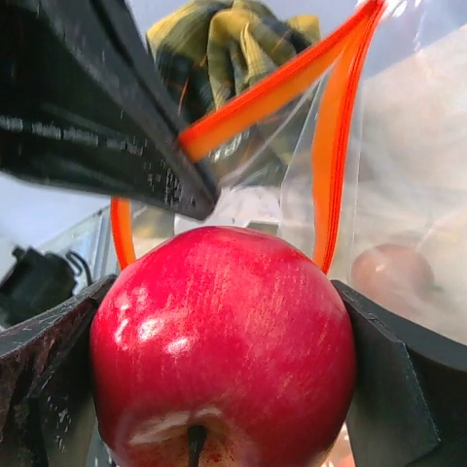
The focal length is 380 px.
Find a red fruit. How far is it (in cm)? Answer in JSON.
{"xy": [224, 344], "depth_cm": 8.3}
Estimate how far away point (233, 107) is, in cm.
12.4
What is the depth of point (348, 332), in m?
0.101
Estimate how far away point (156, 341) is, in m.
0.085
